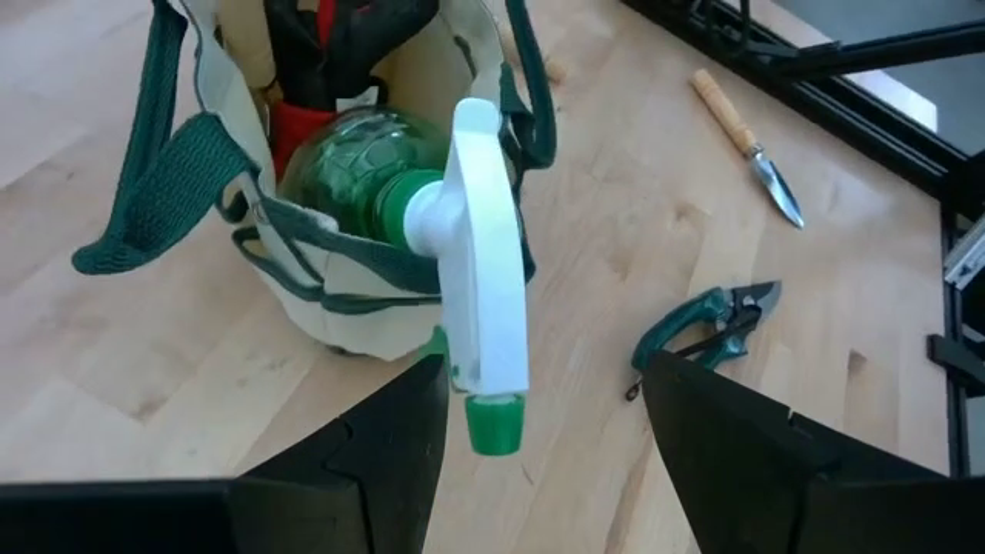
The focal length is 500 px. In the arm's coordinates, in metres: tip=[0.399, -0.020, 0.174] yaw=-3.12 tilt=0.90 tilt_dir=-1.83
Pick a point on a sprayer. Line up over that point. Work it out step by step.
Sprayer: pixel (464, 293)
Spot straight below the gripper: (531, 378)
Gap right in the picture ≈ -0.015 m
Gap up in the picture ≈ 0.022 m
Picture right, in the arm's axes = (cos(yaw), sin(yaw)) = (cos(-3.12), sin(-3.12)) = (-1.000, -0.022)
Picture up, in the arm's axes = (-sin(yaw), cos(yaw)) = (0.022, -1.000)
Move = gap right × picture right + gap up × picture up = -0.015 × (-1.000, -0.022) + 0.022 × (0.022, -1.000) = (0.015, -0.022) m
New position = tip + move = (0.399, -0.020) + (0.015, -0.022) = (0.414, -0.042) m
Length of the move = √(0.015² + (-0.022)²) = 0.027 m
Lined up before moving (within 0.02 m)? 0.027 ≥ 0.02, so no
